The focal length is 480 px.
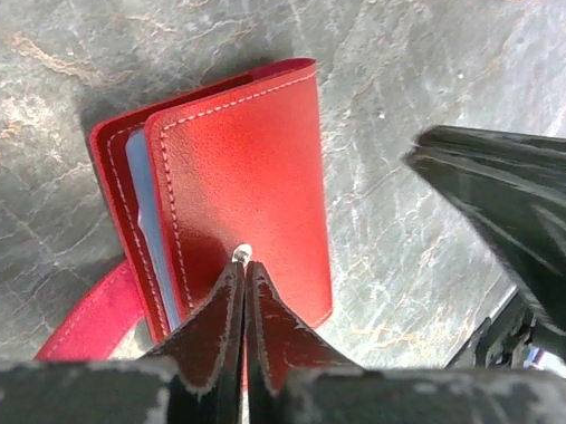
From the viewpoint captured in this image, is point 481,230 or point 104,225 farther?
point 481,230

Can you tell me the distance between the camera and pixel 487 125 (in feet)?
0.998

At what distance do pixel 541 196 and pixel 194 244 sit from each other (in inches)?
3.71

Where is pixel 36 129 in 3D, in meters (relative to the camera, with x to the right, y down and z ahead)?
(-0.062, -0.020, 0.116)

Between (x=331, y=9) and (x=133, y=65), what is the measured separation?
84mm

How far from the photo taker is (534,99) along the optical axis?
0.349m

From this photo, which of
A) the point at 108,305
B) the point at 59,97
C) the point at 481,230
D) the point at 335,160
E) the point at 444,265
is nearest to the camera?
the point at 59,97

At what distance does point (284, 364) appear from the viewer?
74mm

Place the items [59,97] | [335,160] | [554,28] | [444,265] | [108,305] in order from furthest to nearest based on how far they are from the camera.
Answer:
[554,28] > [444,265] > [335,160] > [108,305] > [59,97]

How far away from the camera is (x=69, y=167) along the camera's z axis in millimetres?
125

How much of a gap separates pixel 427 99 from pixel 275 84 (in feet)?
0.415

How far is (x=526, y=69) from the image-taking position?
0.325 m

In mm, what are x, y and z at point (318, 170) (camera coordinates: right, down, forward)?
(12, -15, 173)

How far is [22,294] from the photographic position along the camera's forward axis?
0.409 ft

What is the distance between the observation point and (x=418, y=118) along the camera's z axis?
244 millimetres

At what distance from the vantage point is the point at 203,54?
5.72 inches

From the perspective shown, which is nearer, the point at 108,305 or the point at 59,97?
the point at 59,97

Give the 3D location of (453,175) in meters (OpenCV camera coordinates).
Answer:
(0.050, -0.011, 0.146)

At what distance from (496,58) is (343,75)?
142 millimetres

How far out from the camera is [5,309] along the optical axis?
0.122 metres

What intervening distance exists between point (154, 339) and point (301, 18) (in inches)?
4.78

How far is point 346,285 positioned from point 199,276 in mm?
114

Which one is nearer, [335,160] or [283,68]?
[283,68]
